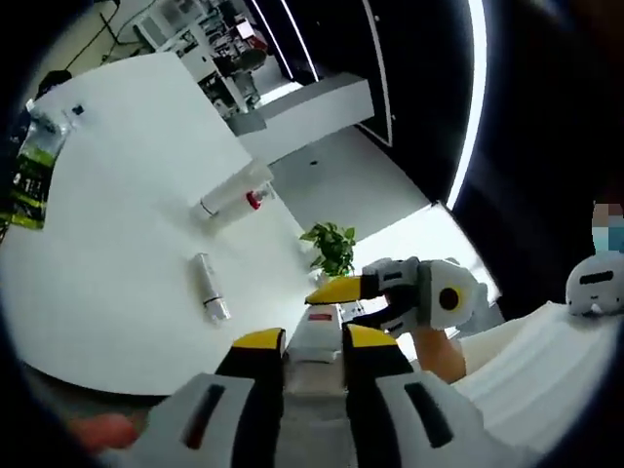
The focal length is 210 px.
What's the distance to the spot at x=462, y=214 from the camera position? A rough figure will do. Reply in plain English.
From the lens, the spot at x=462, y=214 is about 8 ft away.
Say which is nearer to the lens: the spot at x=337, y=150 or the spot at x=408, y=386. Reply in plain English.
The nearer to the camera, of the spot at x=337, y=150 and the spot at x=408, y=386, is the spot at x=408, y=386.
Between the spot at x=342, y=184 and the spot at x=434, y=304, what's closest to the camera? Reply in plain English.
Of the two, the spot at x=342, y=184 and the spot at x=434, y=304, the one nearest the camera is the spot at x=434, y=304.
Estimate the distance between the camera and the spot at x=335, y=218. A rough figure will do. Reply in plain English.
From the viewpoint of this photo, the spot at x=335, y=218 is 10 ft away.
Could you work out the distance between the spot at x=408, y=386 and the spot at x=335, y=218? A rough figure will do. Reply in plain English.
A straight line from the spot at x=408, y=386 to the spot at x=335, y=218 would be 10 ft long.
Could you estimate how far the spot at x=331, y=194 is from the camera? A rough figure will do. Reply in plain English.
Looking through the camera, the spot at x=331, y=194 is about 11 ft away.
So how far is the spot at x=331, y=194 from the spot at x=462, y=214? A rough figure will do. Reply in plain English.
A straight line from the spot at x=331, y=194 to the spot at x=462, y=214 would be 7 ft long.
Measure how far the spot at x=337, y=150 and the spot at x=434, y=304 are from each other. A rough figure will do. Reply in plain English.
As the crow flies, the spot at x=337, y=150 to the spot at x=434, y=304 is 13 ft.
